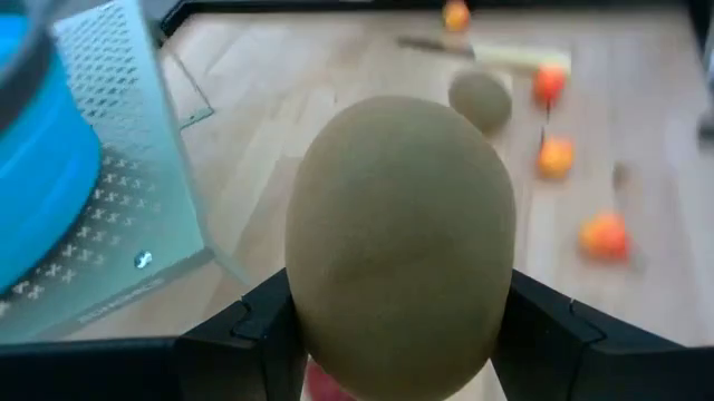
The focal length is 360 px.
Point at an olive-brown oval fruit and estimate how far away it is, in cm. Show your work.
Position in the image: (403, 207)
Endpoints: (286, 248), (512, 248)
Size in pixels = 512 - 286 = 226 px
True size: about 4.7 cm
Distance from the camera = focal length * true size / size in pixels = 360 * 4.7 / 226 = 7.5 cm
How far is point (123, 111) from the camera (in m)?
0.250
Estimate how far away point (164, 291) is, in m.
0.336
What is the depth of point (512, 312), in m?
0.081
